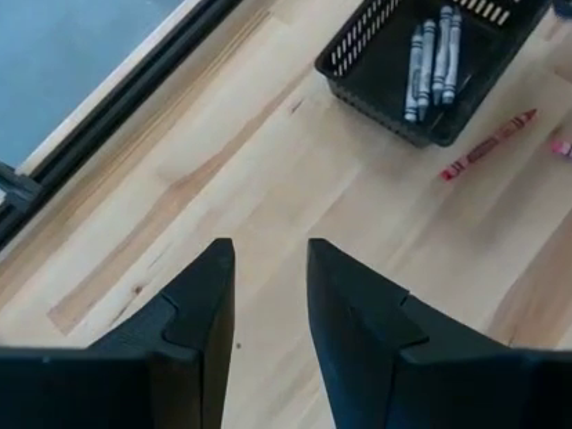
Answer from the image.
| tool tip to the red crayon seen at <514, 125> (mm) | 325 |
| gripper-frame in-plane fingertip move to the grey crayon seen at <449, 89> (mm; positive means left and up) | [-161, 5] |
| the pink crayon seen at <567, 150> lateral displacement from the fingertips (mm; use signs: + is left) | -243 |
